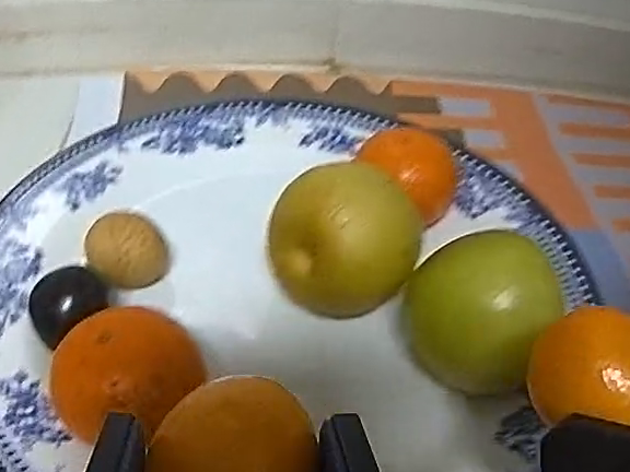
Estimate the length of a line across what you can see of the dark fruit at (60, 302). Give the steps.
Physical span: about 2.5 cm
Endpoints: (33, 324), (96, 275)
Span in the image = sqrt((96 - 33)^2 + (324 - 275)^2) = 80 px
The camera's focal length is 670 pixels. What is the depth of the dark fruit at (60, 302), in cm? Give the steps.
Depth = focal length * physical span / span in the image = 670 * 2.5 / 80 = 20.9 cm
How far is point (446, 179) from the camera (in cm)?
23.6
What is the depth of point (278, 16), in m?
0.33
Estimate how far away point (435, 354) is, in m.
0.18
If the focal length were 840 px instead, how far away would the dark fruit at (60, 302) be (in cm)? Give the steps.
Depth = focal length * physical span / span in the image = 840 * 2.5 / 80 = 26.2 cm
